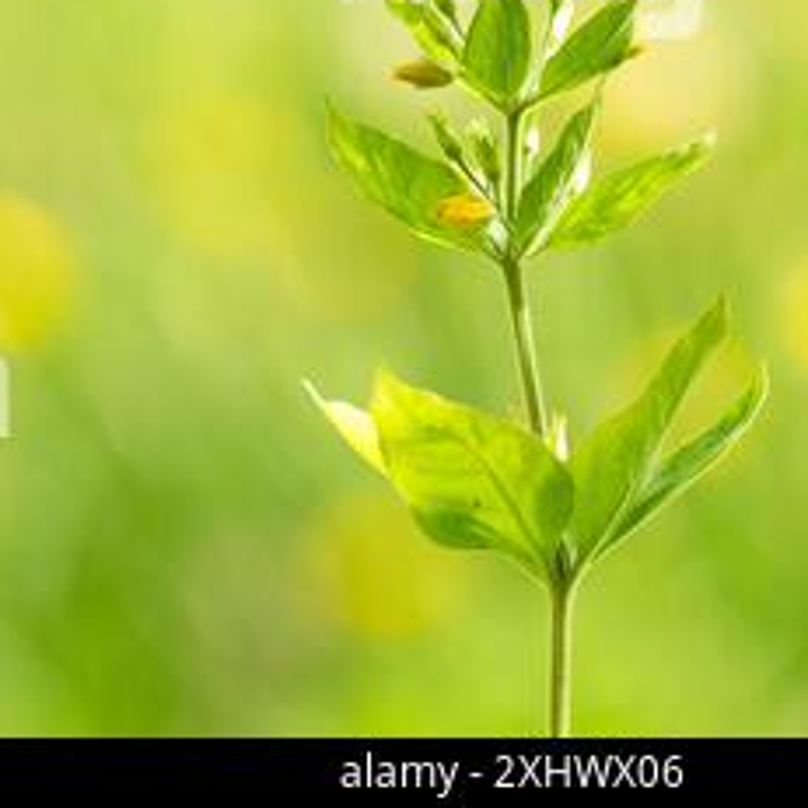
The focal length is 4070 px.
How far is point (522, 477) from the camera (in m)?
0.87
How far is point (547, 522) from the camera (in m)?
0.88
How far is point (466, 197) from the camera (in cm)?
88.0
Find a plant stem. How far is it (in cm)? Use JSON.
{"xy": [533, 372], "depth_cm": 85.3}
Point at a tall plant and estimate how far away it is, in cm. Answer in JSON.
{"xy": [505, 33], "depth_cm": 88.9}
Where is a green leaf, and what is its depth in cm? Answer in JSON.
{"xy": [638, 438], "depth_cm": 88.1}
